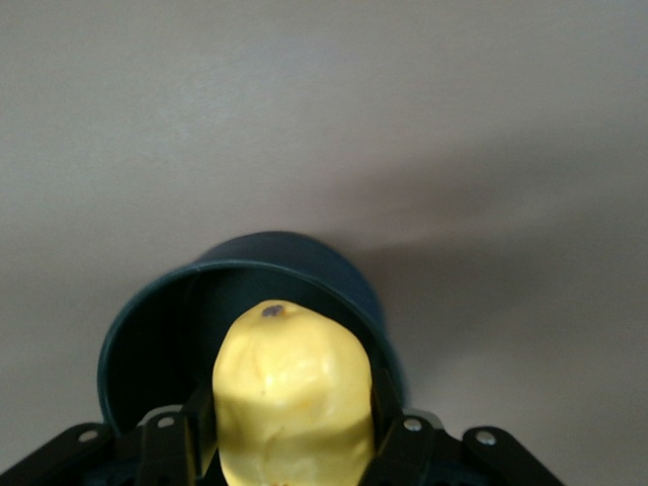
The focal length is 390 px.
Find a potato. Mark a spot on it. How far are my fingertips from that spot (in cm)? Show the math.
Where the fingertips would meet: at (300, 387), depth ~ 16.4 cm
Potato: at (291, 400), depth ~ 12.0 cm
Forward = object depth - fingertip depth = 12.0 - 16.4 = -4.4 cm
Right of the fingertips ~ 0.0 cm
Down from the fingertips ~ -1.2 cm
Total distance = sqrt(forward**2 + right**2 + down**2) = sqrt((-4.4)**2 + 0.0**2 + (-1.2)**2) = 4.6 cm
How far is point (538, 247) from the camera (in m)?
0.261
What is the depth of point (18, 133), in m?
0.270
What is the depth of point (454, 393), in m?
0.294
